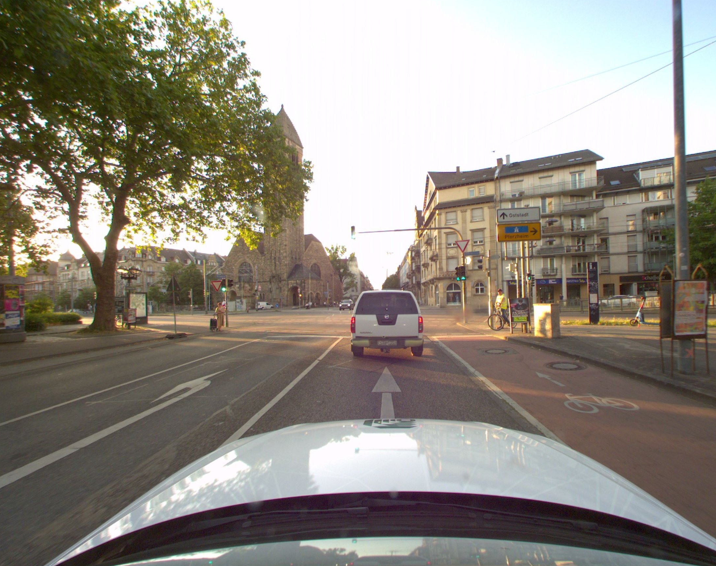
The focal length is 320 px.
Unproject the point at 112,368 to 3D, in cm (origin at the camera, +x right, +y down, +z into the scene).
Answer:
(-633, 221, 877)

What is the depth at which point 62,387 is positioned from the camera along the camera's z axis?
675 centimetres

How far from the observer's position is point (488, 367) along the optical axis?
649 centimetres

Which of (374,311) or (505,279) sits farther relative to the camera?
(505,279)

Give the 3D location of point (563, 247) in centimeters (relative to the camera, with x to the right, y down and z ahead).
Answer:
(2742, -464, 4029)

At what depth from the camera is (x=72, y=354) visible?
39.1 feet

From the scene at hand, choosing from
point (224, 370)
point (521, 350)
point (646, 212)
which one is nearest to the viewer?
point (224, 370)

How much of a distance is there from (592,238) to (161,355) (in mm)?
50359

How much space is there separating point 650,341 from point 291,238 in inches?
3035

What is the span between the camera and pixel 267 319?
29681mm

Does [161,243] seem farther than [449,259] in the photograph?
No

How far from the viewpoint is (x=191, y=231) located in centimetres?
2646

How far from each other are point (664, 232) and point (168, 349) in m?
50.9

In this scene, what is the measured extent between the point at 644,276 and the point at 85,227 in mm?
59519

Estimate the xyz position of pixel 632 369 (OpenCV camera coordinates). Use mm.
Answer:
(4769, 1471, 5041)

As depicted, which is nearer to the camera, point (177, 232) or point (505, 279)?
point (177, 232)

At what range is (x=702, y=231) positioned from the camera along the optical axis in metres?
31.9

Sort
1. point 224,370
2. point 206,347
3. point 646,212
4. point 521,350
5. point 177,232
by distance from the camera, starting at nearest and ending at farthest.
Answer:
point 224,370
point 521,350
point 206,347
point 177,232
point 646,212

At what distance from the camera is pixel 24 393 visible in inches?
259

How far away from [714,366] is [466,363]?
4.29 metres

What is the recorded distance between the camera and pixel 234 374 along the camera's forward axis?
22.6ft

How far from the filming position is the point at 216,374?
6.96 meters

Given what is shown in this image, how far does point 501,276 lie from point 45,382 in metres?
46.0
